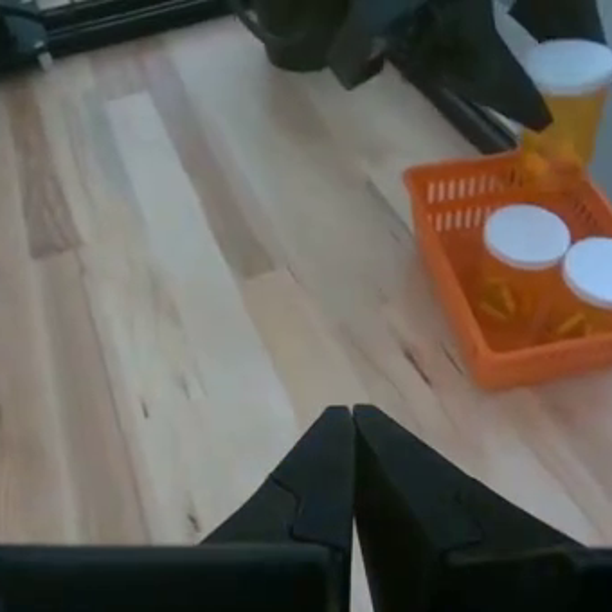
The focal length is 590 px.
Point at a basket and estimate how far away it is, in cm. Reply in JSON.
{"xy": [459, 189], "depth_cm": 39.0}
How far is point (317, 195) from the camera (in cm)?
45.2
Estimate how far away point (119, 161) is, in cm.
49.4
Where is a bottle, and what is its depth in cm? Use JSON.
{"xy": [528, 233], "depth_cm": 32.3}
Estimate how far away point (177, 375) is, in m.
0.362
